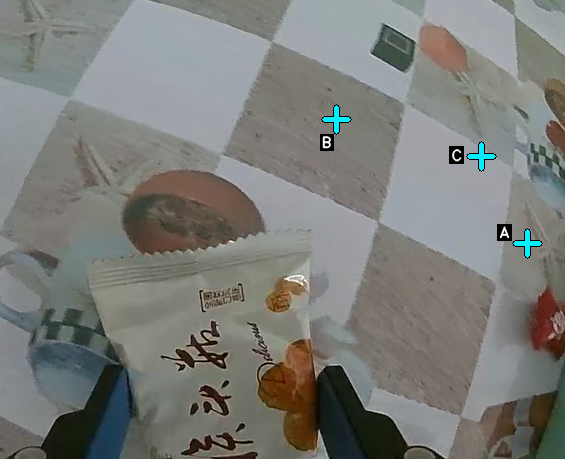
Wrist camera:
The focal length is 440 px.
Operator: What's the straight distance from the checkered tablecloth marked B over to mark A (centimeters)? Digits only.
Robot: 11.2
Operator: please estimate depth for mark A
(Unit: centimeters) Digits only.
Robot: 19.2
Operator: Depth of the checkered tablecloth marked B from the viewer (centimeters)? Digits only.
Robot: 17.9
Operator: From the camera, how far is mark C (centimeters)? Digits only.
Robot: 19.5
